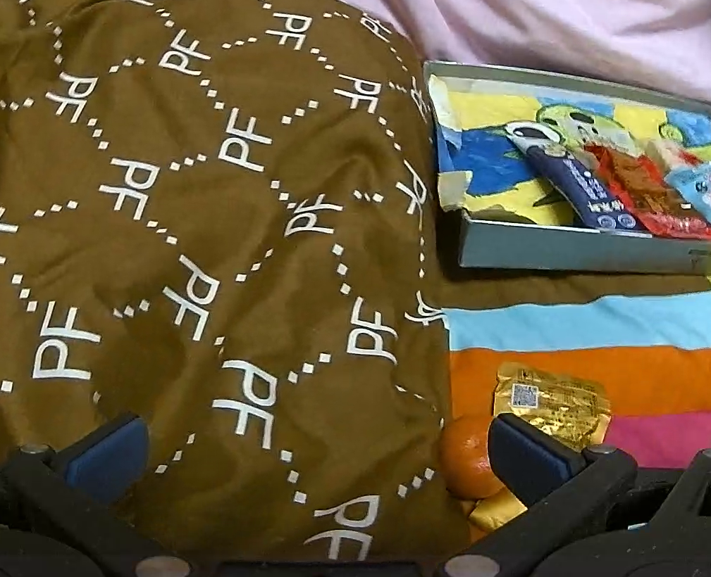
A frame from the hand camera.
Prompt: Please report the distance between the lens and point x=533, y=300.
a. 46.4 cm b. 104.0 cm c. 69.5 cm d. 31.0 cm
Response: d

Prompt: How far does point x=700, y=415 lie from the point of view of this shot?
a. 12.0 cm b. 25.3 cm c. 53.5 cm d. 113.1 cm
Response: b

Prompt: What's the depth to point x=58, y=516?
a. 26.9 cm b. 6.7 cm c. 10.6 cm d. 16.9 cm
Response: b

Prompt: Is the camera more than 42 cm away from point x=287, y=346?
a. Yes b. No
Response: b

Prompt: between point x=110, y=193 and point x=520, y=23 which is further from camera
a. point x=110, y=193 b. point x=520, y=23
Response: b

